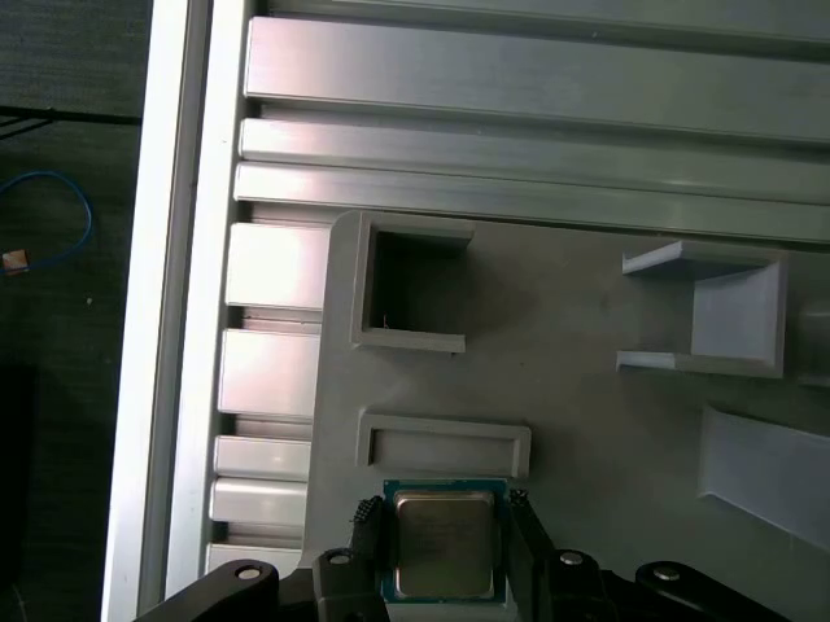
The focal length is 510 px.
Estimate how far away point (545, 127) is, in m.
0.199
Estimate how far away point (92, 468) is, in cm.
102.3
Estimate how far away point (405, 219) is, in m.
0.152
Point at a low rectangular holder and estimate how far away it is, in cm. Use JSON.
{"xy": [444, 445], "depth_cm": 17.7}
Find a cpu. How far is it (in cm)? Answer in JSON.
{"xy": [444, 546], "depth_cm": 14.3}
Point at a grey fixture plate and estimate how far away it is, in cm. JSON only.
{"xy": [584, 442], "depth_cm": 18.7}
